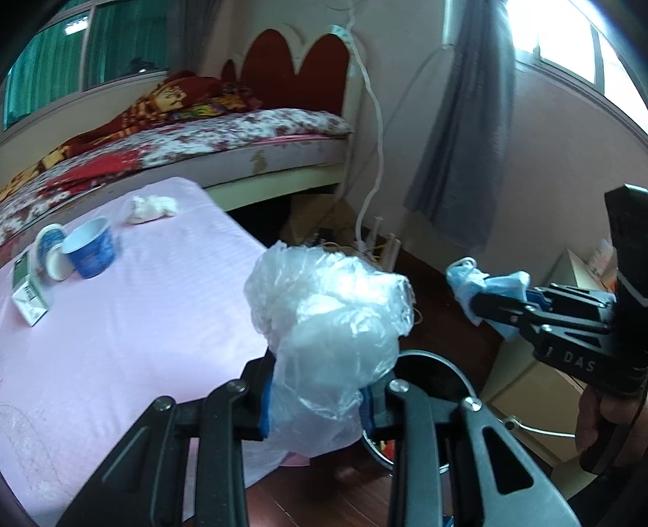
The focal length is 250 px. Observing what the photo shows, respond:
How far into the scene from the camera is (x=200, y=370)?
167mm

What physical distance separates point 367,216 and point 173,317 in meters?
1.000

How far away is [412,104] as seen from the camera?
27.47 inches

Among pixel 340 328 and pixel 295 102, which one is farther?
pixel 295 102

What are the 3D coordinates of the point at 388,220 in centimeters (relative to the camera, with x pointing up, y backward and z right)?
(23.8, -100.9, 30.5)

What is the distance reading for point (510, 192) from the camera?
58.4 cm

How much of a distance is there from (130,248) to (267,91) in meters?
1.318

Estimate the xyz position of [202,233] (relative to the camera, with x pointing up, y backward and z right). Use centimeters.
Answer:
(5.8, -30.7, -15.5)

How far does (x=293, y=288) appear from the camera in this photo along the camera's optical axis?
0.090 metres

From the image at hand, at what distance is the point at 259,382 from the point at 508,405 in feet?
2.366

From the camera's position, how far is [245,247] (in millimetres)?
289

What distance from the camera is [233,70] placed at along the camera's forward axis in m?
1.243

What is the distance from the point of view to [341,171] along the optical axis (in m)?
1.006

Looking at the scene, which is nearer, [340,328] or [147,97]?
[340,328]

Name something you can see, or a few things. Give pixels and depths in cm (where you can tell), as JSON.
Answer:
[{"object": "tipped cup", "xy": [43, 250]}, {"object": "crumpled clear plastic bag", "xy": [328, 320]}, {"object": "green carton", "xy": [26, 292]}, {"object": "blue cup", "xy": [91, 247]}, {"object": "round trash bin", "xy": [442, 365], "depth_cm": 41.7}, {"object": "white tissue wad", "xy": [152, 209], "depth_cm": 31.6}]

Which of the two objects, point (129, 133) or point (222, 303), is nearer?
point (222, 303)

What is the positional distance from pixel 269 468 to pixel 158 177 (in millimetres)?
701

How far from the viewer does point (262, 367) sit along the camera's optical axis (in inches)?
3.46
